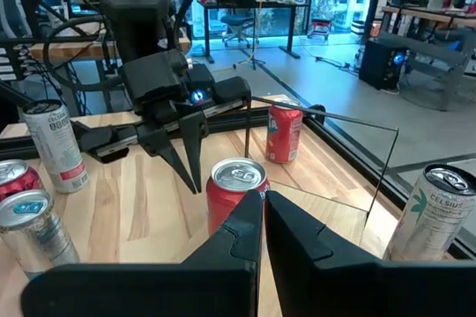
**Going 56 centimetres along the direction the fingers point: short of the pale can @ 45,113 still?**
No.

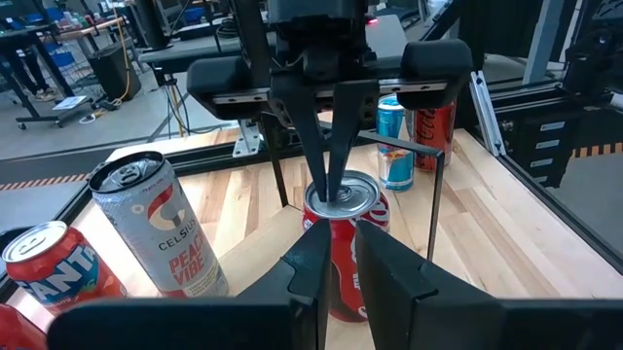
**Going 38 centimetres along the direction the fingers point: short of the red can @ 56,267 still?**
No.

